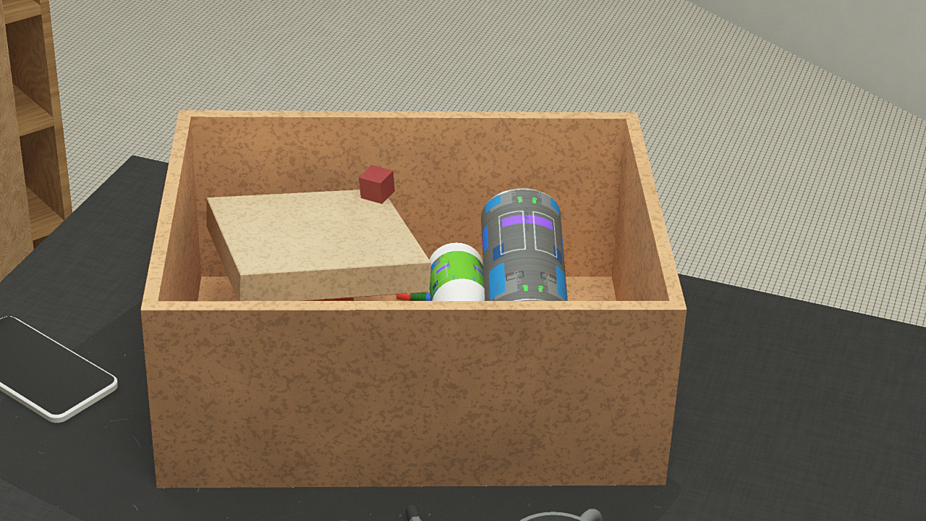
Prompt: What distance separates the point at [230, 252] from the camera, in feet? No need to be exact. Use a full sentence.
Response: From the lens, the point at [230, 252] is about 5 ft away.

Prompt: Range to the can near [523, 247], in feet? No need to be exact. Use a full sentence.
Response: Measured from the camera, the can near [523, 247] is 5 ft away.

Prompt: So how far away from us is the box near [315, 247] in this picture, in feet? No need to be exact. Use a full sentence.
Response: In camera coordinates, the box near [315, 247] has a depth of 5 ft.

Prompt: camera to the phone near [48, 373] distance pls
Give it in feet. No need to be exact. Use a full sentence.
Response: The image puts the phone near [48, 373] at a depth of 5 ft.

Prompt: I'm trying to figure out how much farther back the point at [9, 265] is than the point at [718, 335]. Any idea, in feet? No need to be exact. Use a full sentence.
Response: Measured from the camera, the point at [9, 265] sits behind the point at [718, 335] by 1 ft.

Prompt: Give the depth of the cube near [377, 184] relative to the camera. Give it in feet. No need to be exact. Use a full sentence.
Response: From where the picture was taken, the cube near [377, 184] is about 5 ft away.

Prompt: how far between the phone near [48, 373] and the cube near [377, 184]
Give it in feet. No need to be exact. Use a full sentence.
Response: Taking depth into account, the phone near [48, 373] and the cube near [377, 184] are 1 ft apart.

